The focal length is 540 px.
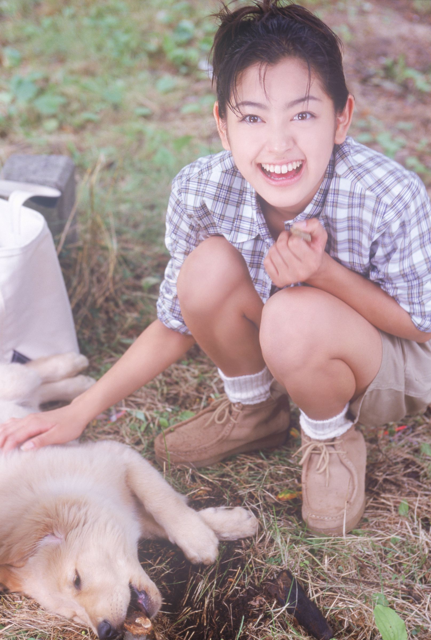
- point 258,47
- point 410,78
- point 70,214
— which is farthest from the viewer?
point 410,78

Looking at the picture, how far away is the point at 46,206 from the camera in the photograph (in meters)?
2.46

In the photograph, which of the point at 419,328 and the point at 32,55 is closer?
the point at 419,328

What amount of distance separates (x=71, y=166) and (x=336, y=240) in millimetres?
1678

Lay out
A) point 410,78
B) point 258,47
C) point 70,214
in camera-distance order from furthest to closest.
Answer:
point 410,78 > point 70,214 > point 258,47

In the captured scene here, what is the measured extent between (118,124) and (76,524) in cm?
320

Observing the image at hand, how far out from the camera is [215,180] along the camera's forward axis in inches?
62.9

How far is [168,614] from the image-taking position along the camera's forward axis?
145cm

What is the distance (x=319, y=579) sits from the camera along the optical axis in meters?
1.52

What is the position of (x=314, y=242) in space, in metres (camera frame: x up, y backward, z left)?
(0.19, -1.35, -0.25)

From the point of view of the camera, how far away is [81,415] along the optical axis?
1714 millimetres

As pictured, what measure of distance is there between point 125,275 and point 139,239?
29cm

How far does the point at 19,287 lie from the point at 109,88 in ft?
9.43

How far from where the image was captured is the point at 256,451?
1939 mm

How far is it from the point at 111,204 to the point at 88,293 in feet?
2.42

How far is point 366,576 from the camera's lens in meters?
1.54

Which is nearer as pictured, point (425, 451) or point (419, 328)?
point (419, 328)

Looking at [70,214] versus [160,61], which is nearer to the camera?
[70,214]

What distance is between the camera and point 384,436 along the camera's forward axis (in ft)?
6.47

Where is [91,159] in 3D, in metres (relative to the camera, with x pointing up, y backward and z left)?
(1.03, -3.46, 0.80)

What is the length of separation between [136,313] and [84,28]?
3751mm

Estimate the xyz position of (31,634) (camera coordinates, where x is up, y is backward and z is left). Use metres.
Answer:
(-0.84, -1.44, 0.49)

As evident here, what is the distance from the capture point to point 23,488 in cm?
151
